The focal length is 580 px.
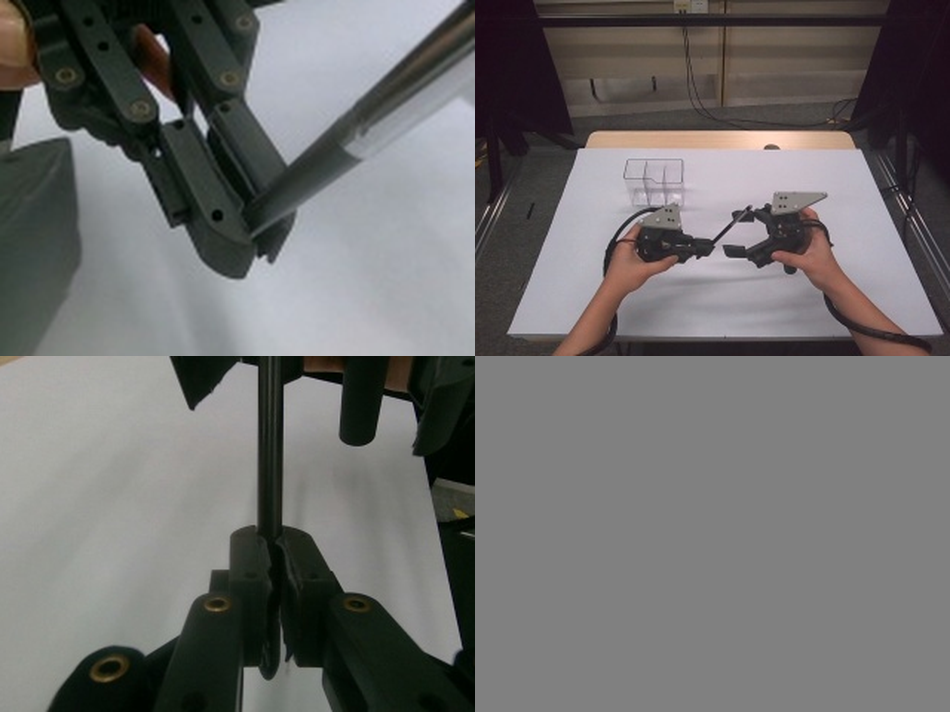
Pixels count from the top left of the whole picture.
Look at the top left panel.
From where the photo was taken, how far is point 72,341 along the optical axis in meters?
0.262

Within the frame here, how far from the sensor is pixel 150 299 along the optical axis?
0.270 metres

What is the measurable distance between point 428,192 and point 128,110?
17.7 centimetres

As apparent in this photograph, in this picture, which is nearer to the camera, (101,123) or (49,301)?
(49,301)

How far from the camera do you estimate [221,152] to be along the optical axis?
0.153 metres

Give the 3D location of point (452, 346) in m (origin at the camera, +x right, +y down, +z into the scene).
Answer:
(0.080, 0.062, 0.216)

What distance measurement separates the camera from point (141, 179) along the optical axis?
1.123 feet

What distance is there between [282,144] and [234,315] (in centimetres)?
11.7

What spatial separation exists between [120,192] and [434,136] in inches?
7.02

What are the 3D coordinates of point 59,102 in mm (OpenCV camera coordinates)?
(-47, -20, 155)

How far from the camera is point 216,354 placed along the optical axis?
240 millimetres

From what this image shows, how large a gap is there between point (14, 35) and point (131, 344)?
5.71 inches

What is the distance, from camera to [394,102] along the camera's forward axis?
0.231 ft

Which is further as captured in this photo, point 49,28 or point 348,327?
point 348,327

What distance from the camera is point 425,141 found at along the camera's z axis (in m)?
0.307

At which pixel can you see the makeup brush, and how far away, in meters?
(444,83), 0.063 meters

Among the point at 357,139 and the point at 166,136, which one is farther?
the point at 166,136

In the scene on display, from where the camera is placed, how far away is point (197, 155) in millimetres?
145
